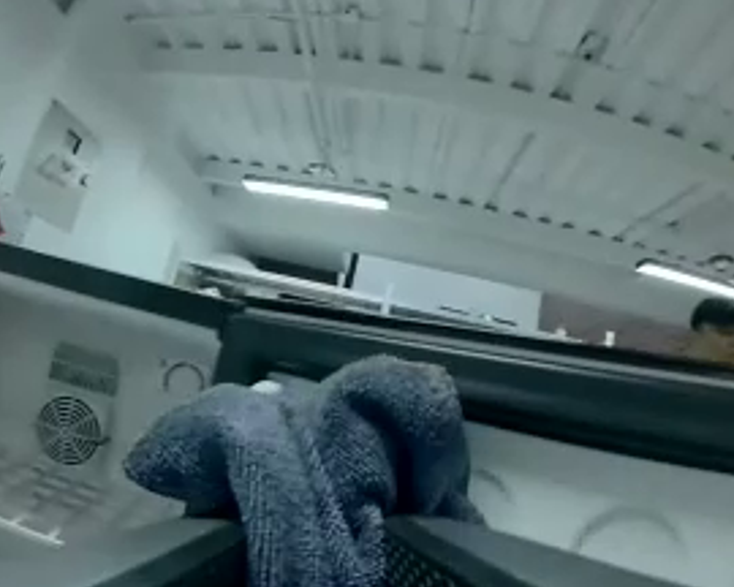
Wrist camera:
Need depth of the point at (357, 232) from the camera. Round it.
=> Around 13 feet.
The point at (572, 47) is how far from the point at (357, 232)? Round it.
=> Around 8 feet.
The point at (303, 6) from the point at (153, 112), distance? Round it.
=> Around 5 feet.
closer one? the point at (313, 207) / the point at (572, 47)
=> The point at (572, 47).
How far is the point at (273, 580) to the point at (186, 101)? Round it.
=> Around 11 feet.
